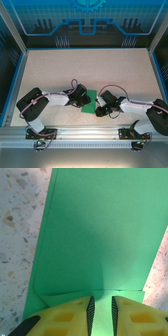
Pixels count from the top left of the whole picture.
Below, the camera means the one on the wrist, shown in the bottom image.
Query: Along the viewing direction, how far away is the paper at x=107, y=231 (centimetres)?
Result: 8.3 centimetres
Query: How much do the fingers need to go left or right to get in line with the paper at x=107, y=231 (centimetres)?
Result: Right by 0.3 centimetres
